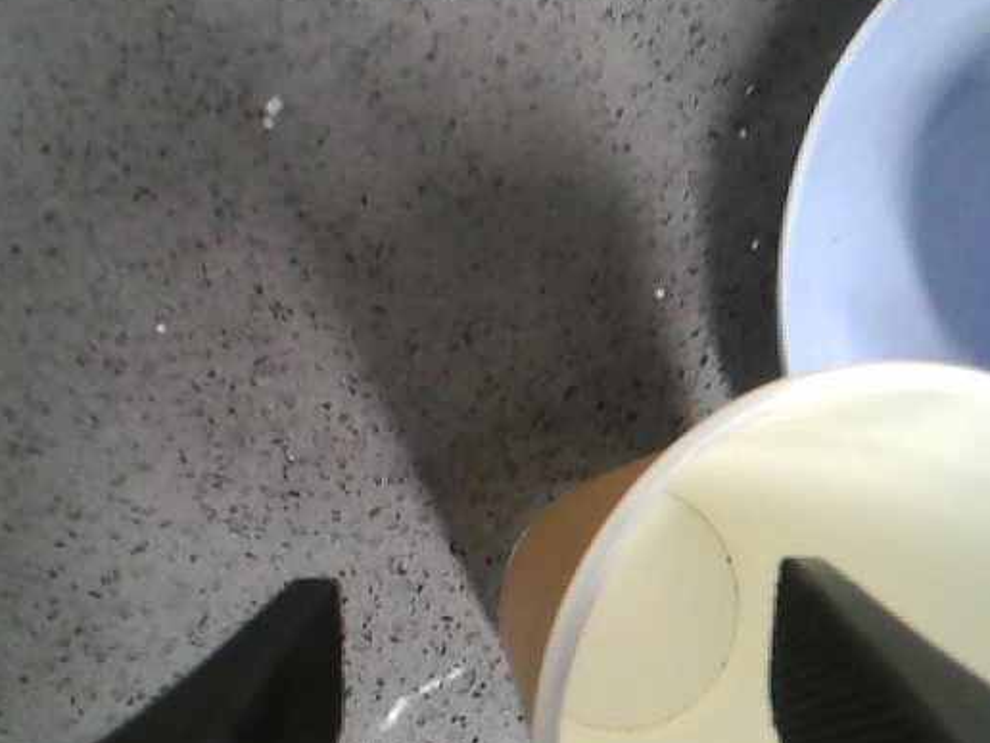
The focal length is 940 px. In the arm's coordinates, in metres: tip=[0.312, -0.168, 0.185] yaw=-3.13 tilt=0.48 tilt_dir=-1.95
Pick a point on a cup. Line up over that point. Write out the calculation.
Cup: at (979, 507)
Going straight down, the gripper lands at: (557, 627)
Offset right in the image ≈ 0.068 m
Offset up in the image ≈ 0.015 m
Image right, in the arm's axes = (cos(yaw), sin(yaw)) = (cos(-3.13), sin(-3.13)) = (-1.000, -0.012)
Image up, in the arm's axes = (-sin(yaw), cos(yaw)) = (0.012, -1.000)
Move = offset right · image right + offset up · image up = 0.068 · (-1.000, -0.012) + 0.015 · (0.012, -1.000) = (-0.068, -0.016) m
Goal = tip + move = (0.312, -0.168) + (-0.068, -0.016) = (0.244, -0.184) m
Length of the move = √((-0.068)² + (-0.016)²) = 0.070 m
Already lined up (within 0.02 m)? 0.070 ≥ 0.02, so no
